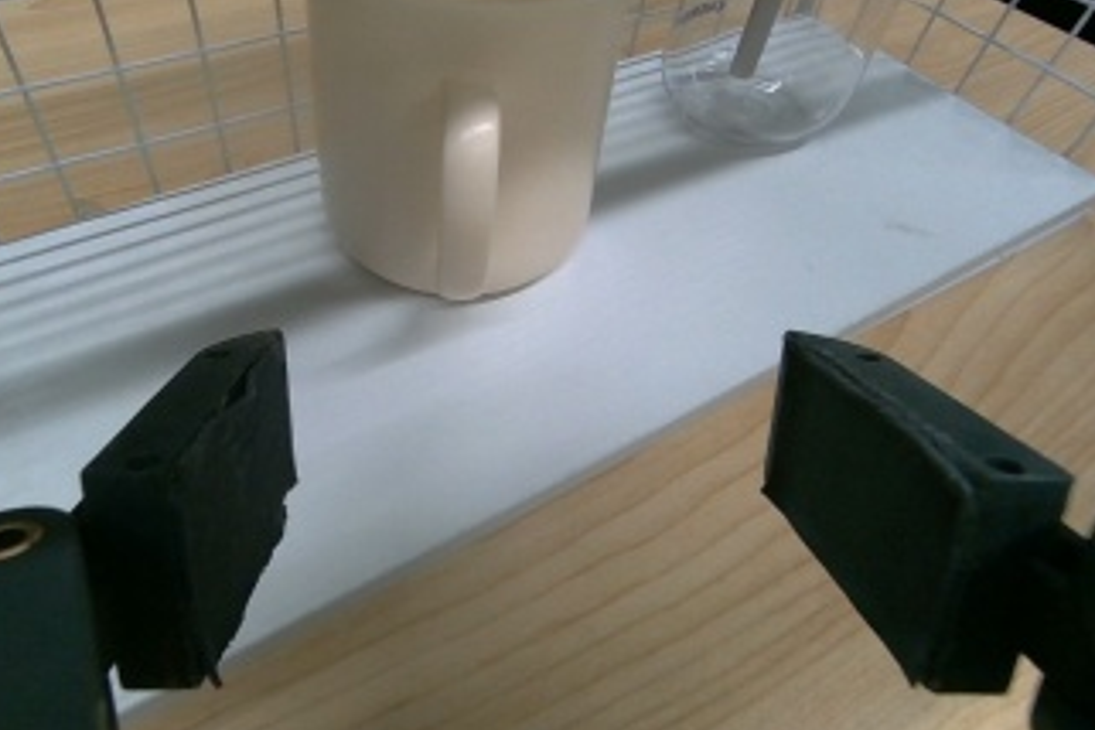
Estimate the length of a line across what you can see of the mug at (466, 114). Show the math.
Physical size ≈ 7.5 cm
Edges: (315, 114), (605, 114)
Size in pixels = 605 − 315 = 290 px
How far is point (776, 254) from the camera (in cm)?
24.4
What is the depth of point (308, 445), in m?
0.19
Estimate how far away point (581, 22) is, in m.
0.16
